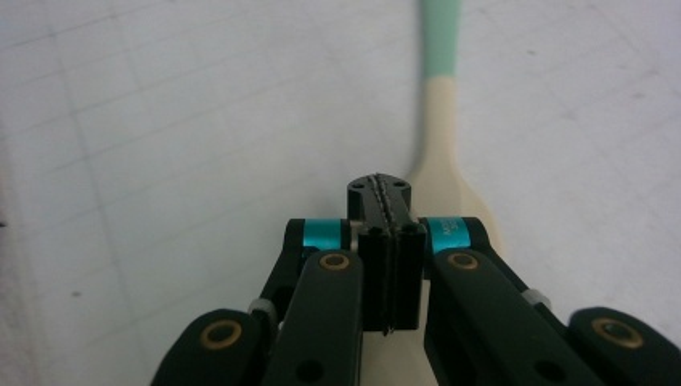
The camera sees the spot at pixel (60,34) at a depth of 135 mm.
The camera sees the spot at pixel (403,168) at a depth of 121 mm.
The camera sees the spot at pixel (461,160) at a depth of 123 mm.
The camera sees the spot at pixel (288,180) at a depth of 117 mm.
The camera sees the spot at pixel (461,127) at a depth of 128 mm.
The camera sees the spot at pixel (508,190) at a depth of 119 mm.
The range from the camera to the spot at pixel (644,211) is 119 mm.
